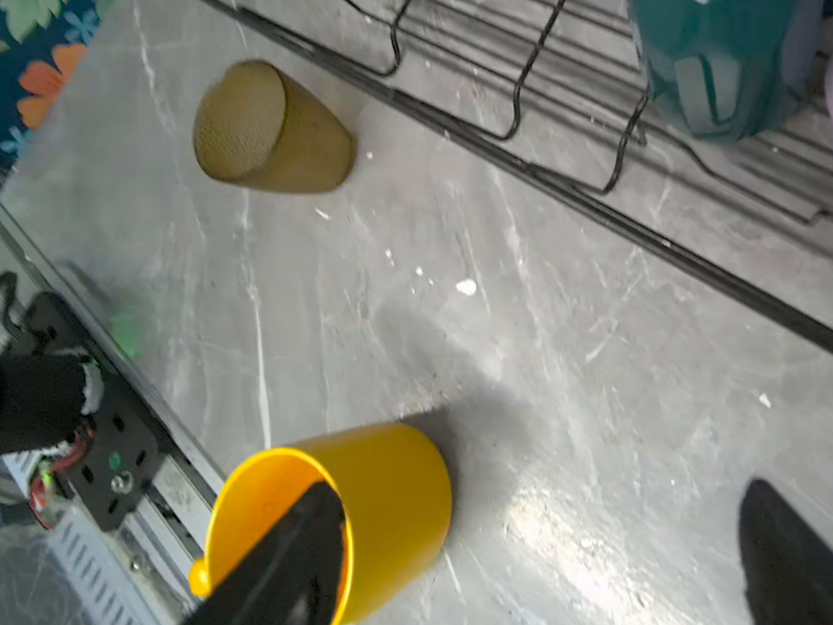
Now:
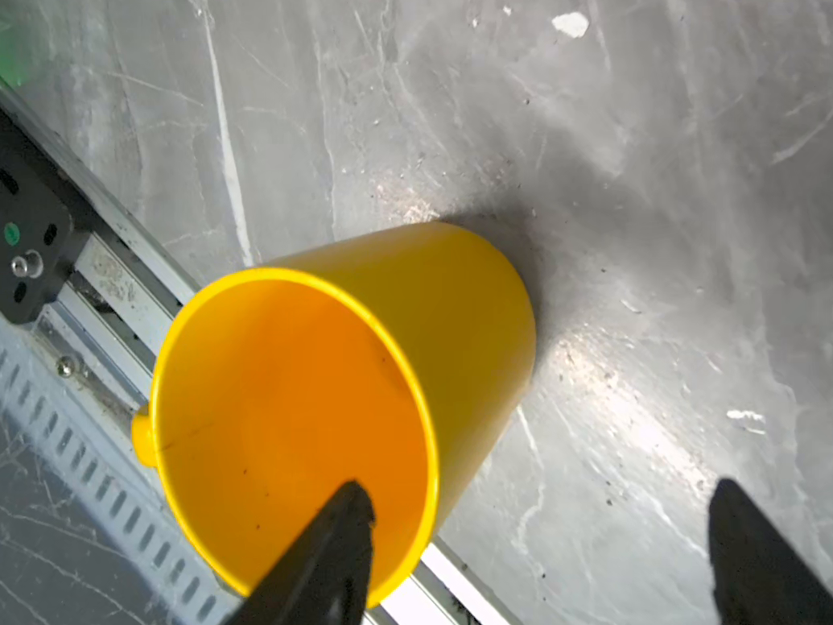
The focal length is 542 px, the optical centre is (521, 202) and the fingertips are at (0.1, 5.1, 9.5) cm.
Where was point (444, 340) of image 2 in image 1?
[389, 503]
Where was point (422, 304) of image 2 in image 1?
[376, 475]
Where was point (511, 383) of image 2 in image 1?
[434, 537]
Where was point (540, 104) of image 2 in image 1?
[451, 337]
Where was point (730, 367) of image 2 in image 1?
[579, 507]
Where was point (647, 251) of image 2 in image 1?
[519, 428]
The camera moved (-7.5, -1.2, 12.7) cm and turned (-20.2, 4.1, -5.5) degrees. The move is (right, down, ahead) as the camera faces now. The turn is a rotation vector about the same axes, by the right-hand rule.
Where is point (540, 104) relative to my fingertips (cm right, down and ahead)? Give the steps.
Same point in image 1: (451, 337)
Lens distortion: small
Corrected for the turn = (451, 337) rotated by (20.2, -4.1, 5.5) degrees = (409, 135)
Shift in x = 409 - 540 = -131 px
Pixels from centre = 409 - 521 = -112 px
Depth = (focal length * move right - pixels from centre * move ahead) / shift = (542 * (-7.5) - (-112) * 12.7) / (-131) = (-4065 - (-1422.4)) / (-131) = -2642.6 / (-131) = 20.2 cm
Right of the camera ~ 0.7 cm
Down from the camera ~ -3.4 cm
From the fingertips = (right, down, depth) - fingertips = (0.7, -3.4, 20.2) - (0.1, 5.1, 9.5) = (0.6, -8.5, 10.7) cm
Between the fingers? no
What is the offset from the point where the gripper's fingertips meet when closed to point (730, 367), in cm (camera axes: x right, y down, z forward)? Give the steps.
Same point in image 1: (579, 507)
Lens distortion: small
Corrected for the turn = (579, 507) rotated by (20.2, -4.1, 5.5) degrees = (518, 291)
Shift in x = 518 - 730 = -212 px
Pixels from centre = 518 - 521 = -3 px
Depth = (focal length * move right - pixels from centre * move ahead) / shift = (542 * (-7.5) - (-3) * 12.7) / (-212) = (-4065 - (-38.1)) / (-212) = -4026.9 / (-212) = 19.0 cm
Right of the camera ~ 7.3 cm
Down from the camera ~ 5.4 cm
From the fingertips = (right, down, depth) - fingertips = (7.3, 5.4, 19.0) - (0.1, 5.1, 9.5) = (7.2, 0.3, 9.5) cm
Between the fingers? no
